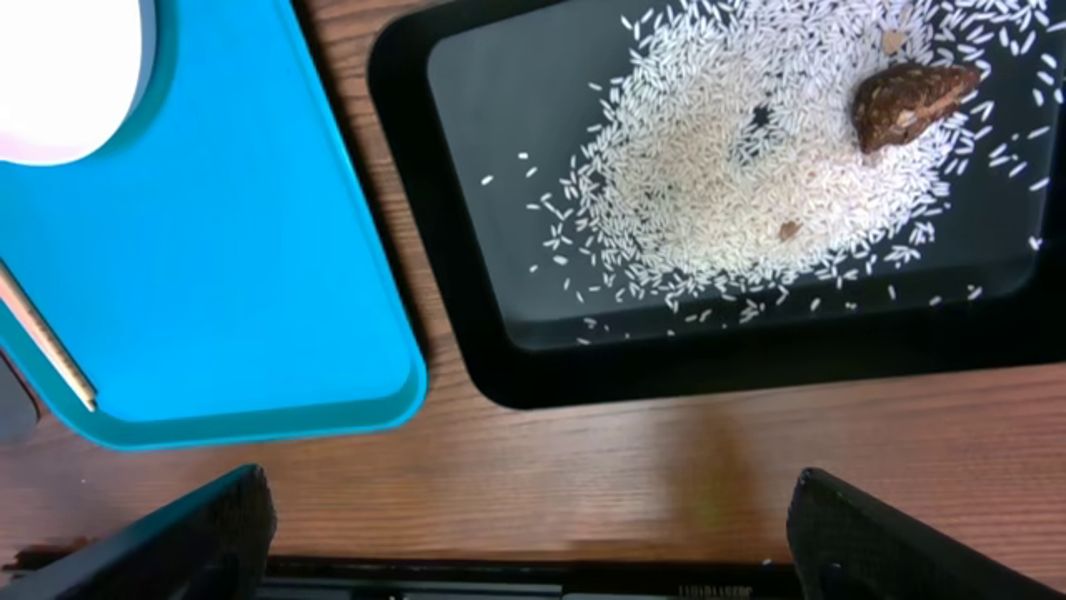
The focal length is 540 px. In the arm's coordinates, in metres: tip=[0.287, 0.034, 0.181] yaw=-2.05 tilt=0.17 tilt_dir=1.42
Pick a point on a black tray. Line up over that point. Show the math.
Black tray: at (483, 99)
Where the gripper would land: (595, 191)
Offset right in the image ≈ -0.054 m
Offset up in the image ≈ 0.041 m
Image right, in the arm's axes = (cos(yaw), sin(yaw)) = (cos(-2.05), sin(-2.05)) = (-0.461, -0.887)
Image up, in the arm's axes = (-sin(yaw), cos(yaw)) = (0.887, -0.461)
Move = offset right × image right + offset up × image up = -0.054 × (-0.461, -0.887) + 0.041 × (0.887, -0.461) = (0.061, 0.029) m
Goal = tip + move = (0.287, 0.034) + (0.061, 0.029) = (0.348, 0.063) m
Distance to move = √(0.061² + 0.029²) = 0.068 m
Lined up to begin with (within 0.02 m)? 0.068 ≥ 0.02, so no
